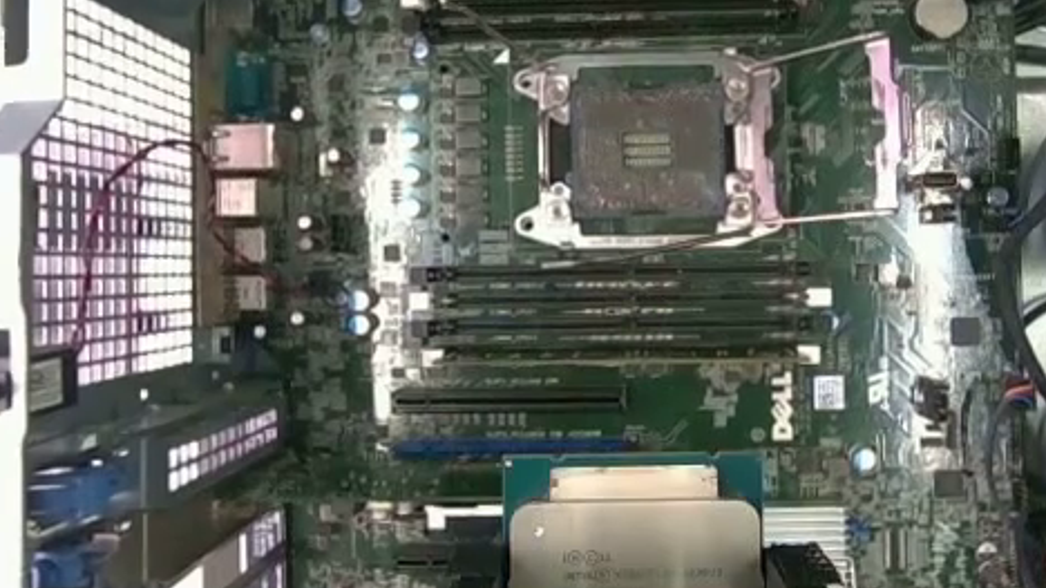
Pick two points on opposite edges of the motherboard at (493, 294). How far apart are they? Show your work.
Physical size: about 29.2 cm
Edge pixels: (225, 296), (988, 292)
Size in the image = sqrt((988 - 225)^2 + (296 - 292)^2) = 763 px
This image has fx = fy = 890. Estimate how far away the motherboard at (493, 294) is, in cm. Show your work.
Depth = focal length * physical size / size in the image = 890 * 29.2 / 763 = 34.1 cm
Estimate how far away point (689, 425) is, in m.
0.343
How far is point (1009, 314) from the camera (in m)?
0.332
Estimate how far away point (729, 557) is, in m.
0.145
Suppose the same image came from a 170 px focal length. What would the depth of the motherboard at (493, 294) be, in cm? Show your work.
Depth = focal length * physical size / size in the image = 170 * 29.2 / 763 = 6.5 cm
